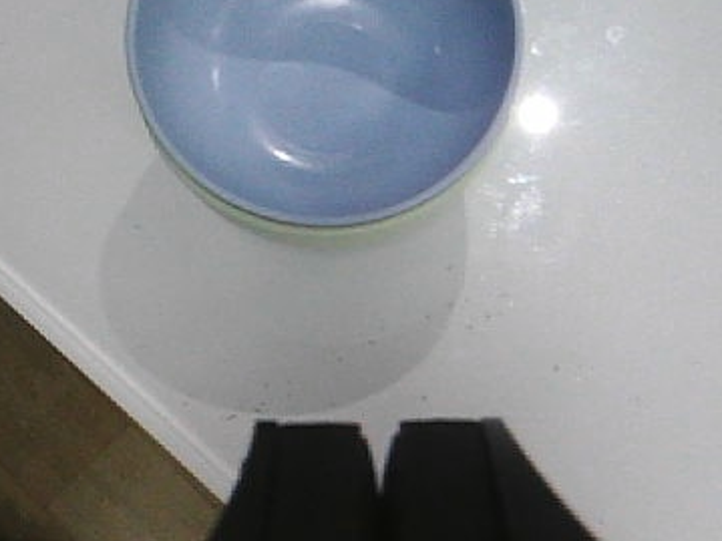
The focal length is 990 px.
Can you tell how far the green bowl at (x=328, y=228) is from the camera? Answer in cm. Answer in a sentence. The camera sees the green bowl at (x=328, y=228) at a depth of 32.6 centimeters.
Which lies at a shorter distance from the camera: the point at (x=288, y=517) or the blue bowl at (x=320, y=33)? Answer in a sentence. The nearer to the camera, of the point at (x=288, y=517) and the blue bowl at (x=320, y=33), is the point at (x=288, y=517).
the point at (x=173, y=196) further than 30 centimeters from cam Yep
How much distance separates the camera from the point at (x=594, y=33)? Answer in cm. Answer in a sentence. The point at (x=594, y=33) appears at a camera distance of 42.7 centimeters.
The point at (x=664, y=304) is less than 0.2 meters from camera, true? Nope
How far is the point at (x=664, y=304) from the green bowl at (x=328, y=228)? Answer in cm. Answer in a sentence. The green bowl at (x=328, y=228) lies at a distance from the point at (x=664, y=304) of about 14.0 centimeters.
